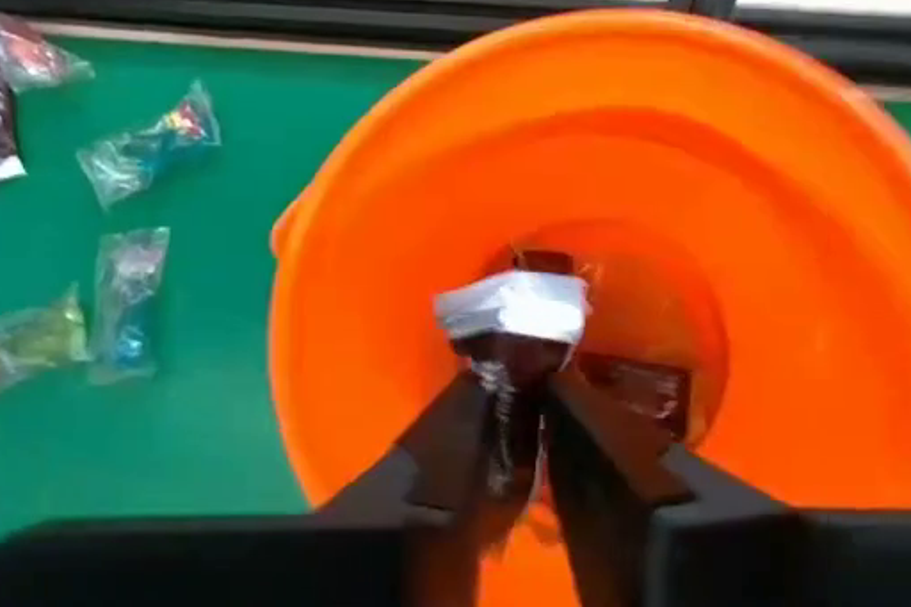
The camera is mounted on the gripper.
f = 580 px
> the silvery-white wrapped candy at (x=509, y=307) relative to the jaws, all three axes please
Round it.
0 centimeters to the left / 2 centimeters up / 0 centimeters back
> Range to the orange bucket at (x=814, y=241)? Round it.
Approximately 14 centimeters
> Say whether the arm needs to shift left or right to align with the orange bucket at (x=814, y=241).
Right
